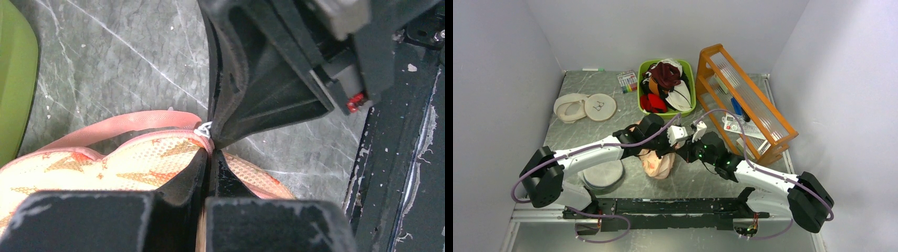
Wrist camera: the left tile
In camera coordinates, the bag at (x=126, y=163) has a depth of 165 millimeters.
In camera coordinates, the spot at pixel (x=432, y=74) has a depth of 261 millimeters.
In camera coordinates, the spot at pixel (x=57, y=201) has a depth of 33 millimeters.
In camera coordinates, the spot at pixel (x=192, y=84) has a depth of 266 millimeters.
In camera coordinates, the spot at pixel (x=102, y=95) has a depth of 266 millimeters.
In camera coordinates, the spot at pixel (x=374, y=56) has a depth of 69 millimeters.
